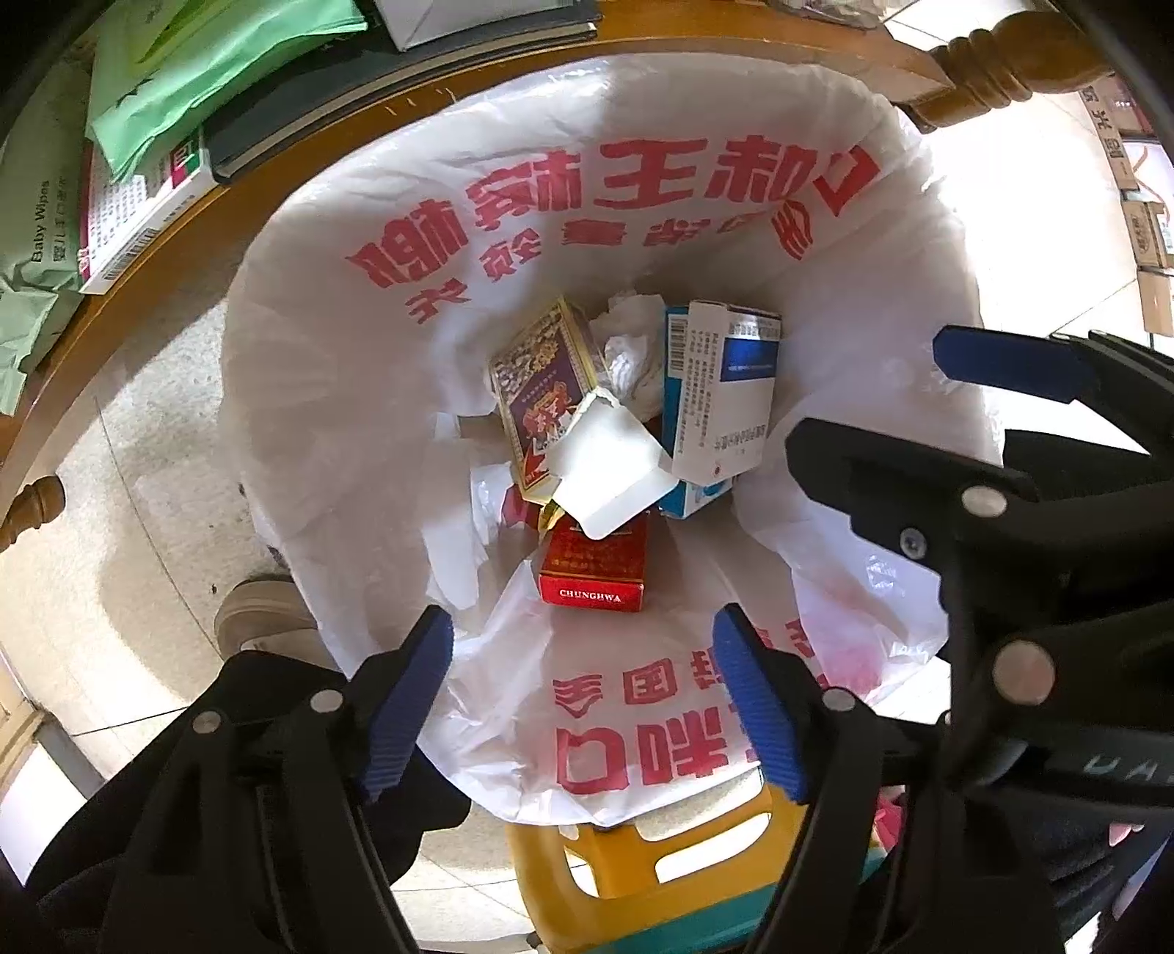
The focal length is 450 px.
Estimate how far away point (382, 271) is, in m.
0.11
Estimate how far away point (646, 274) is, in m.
0.20
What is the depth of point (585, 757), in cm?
16.0
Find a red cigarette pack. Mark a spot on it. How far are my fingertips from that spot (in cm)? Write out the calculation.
Where the fingertips would meet: pixel (580, 611), depth ≈ 13.1 cm
Red cigarette pack: pixel (596, 574), depth ≈ 23.5 cm
Forward = object depth − fingertip depth = 23.5 − 13.1 = 10.4 cm
Right of the fingertips ≈ 0.8 cm
Down from the fingertips ≈ 0.8 cm
Distance = √(forward² + right² + down²) = √(10.4² + 0.8² + 0.8²) = 10.5 cm
